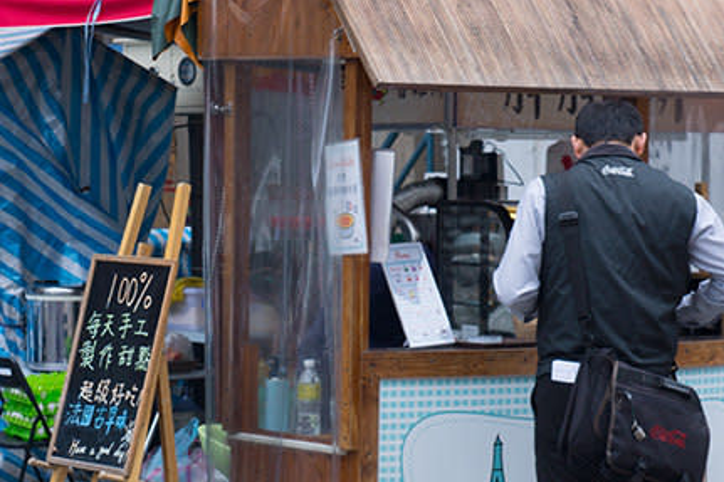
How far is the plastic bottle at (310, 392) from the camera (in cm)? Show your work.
Edge pixels: (309, 357), (309, 436)
True size ≈ 24.5 cm
Apparent size = 436 − 357 = 79 px
Focal length ≈ 3410 px
Depth = focal length × true size ÷ apparent size = 3410 × 24.5 ÷ 79 = 1057.5 cm
